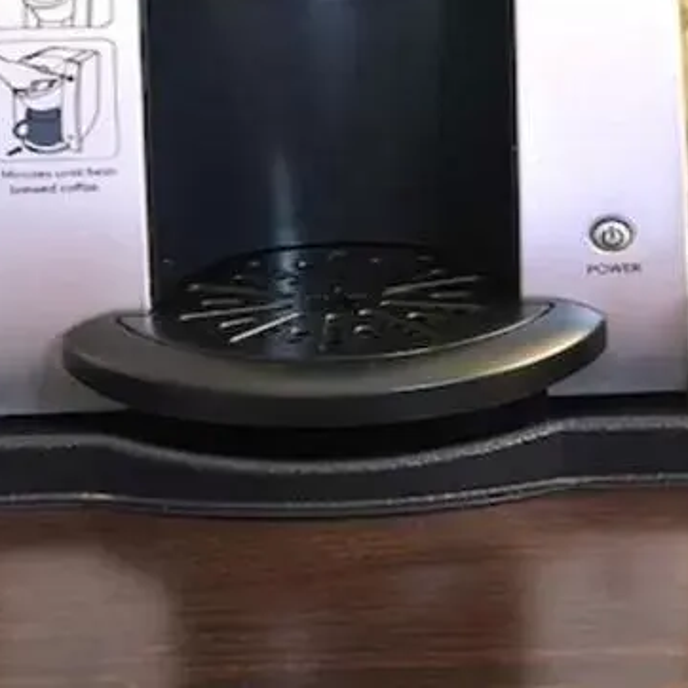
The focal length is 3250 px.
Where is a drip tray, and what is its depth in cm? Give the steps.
Pixel: (333, 343)
Endpoints: (63, 354), (603, 331)
Size in pixels = √((603 - 63)² + (354 - 331)²) = 540 px
Actual size ≈ 13.8 cm
Depth = focal length · actual size / size in pixels = 3250 · 13.8 / 540 = 83.1 cm
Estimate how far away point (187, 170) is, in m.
0.869
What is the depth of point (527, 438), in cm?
81.7
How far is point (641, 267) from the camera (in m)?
0.859
